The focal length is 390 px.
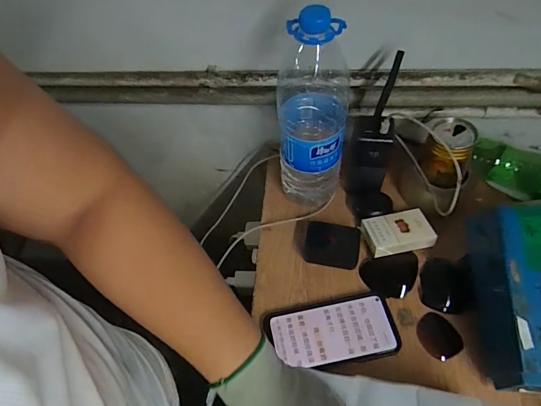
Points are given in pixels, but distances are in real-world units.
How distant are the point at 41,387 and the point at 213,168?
2.048 ft

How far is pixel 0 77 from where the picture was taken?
22.6cm

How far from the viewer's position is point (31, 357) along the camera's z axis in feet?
0.69

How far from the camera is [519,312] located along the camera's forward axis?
0.42 m

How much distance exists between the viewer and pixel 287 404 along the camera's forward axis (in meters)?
0.32

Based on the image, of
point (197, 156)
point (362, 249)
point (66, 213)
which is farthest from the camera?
point (197, 156)

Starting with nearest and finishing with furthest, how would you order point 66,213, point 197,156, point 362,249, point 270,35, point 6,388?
point 6,388
point 66,213
point 270,35
point 362,249
point 197,156

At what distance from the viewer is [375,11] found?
0.48 metres

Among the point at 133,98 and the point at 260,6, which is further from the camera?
the point at 133,98

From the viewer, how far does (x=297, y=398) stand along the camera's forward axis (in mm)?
323

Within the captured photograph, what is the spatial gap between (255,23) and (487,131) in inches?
16.34

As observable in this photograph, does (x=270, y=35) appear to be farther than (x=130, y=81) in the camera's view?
No

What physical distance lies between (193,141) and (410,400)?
0.54 meters

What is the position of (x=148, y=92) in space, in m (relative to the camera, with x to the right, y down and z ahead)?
(-0.190, -0.171, 0.600)

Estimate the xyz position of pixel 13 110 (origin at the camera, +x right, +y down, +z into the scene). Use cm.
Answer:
(-15.5, -5.6, 23.0)

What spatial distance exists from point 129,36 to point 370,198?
44.6 cm

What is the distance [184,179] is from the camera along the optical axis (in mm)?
864

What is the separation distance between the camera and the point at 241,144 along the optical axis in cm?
72.6

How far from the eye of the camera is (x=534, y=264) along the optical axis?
43.9 centimetres

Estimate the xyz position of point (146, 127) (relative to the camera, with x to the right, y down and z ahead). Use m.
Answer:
(-0.226, -0.138, 0.705)

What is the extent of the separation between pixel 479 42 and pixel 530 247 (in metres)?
0.30

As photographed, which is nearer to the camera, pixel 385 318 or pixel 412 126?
pixel 385 318

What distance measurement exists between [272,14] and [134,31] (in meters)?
0.23
